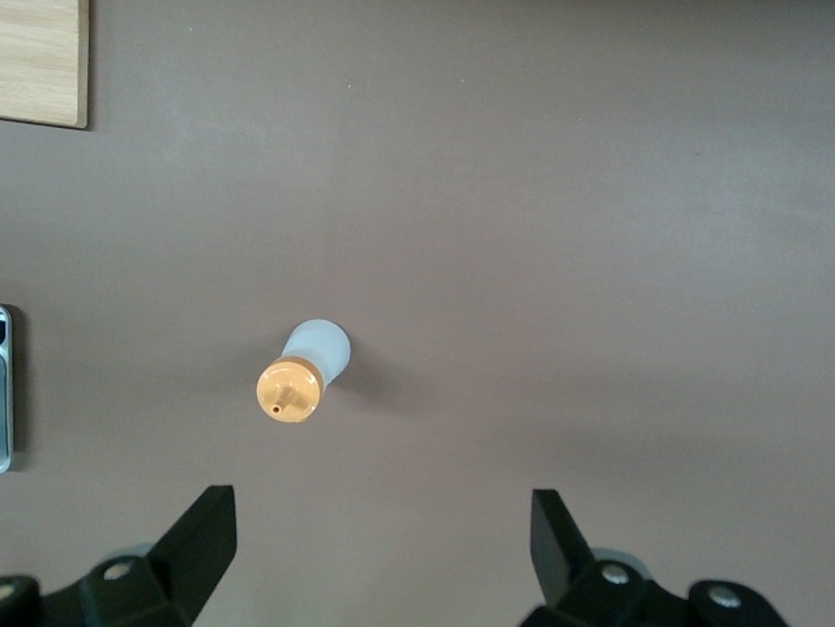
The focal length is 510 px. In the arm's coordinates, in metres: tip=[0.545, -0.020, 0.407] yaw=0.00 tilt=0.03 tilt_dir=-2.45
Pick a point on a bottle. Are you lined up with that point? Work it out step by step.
Bottle: pixel (294, 382)
Going straight down, the gripper lands at: (417, 319)
Offset right in the image ≈ -0.098 m
Offset up in the image ≈ -0.028 m
Image right, in the arm's axes = (cos(yaw), sin(yaw)) = (cos(0.00), sin(0.00)) = (1.000, 0.000)
Image up, in the arm's axes = (-sin(yaw), cos(yaw)) = (0.000, 1.000)
Move = offset right * image right + offset up * image up = -0.098 * (1.000, 0.000) + (-0.028) * (0.000, 1.000) = (-0.098, -0.028) m
Target = tip + move = (0.545, -0.020) + (-0.098, -0.028) = (0.447, -0.048) m
Length of the move = sqrt((-0.098)^2 + (-0.028)^2) = 0.102 m
Lined up (within 0.02 m)? 0.102 >= 0.02, so no
